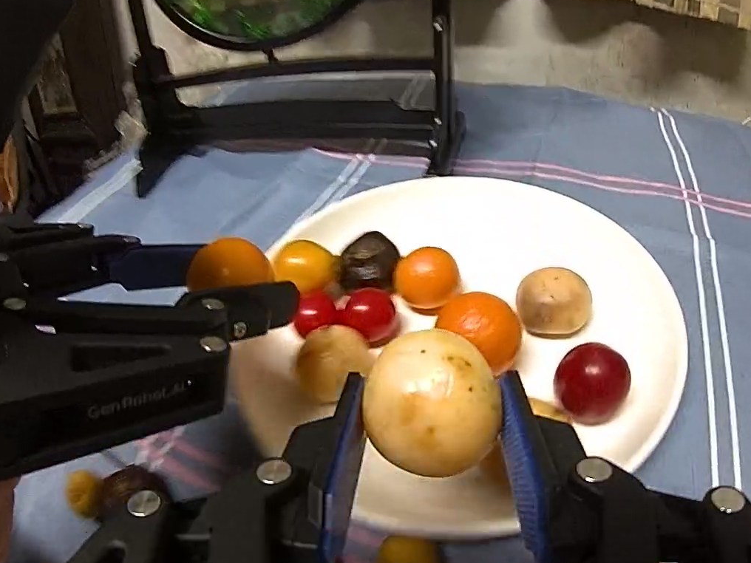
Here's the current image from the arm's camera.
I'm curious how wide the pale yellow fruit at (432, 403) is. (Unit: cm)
Roughly 3.2 centimetres.
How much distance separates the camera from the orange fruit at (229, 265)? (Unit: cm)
15.6 centimetres or so.
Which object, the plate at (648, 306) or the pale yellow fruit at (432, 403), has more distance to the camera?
That would be the plate.
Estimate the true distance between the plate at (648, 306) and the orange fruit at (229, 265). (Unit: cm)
About 22.2 centimetres, straight-line.
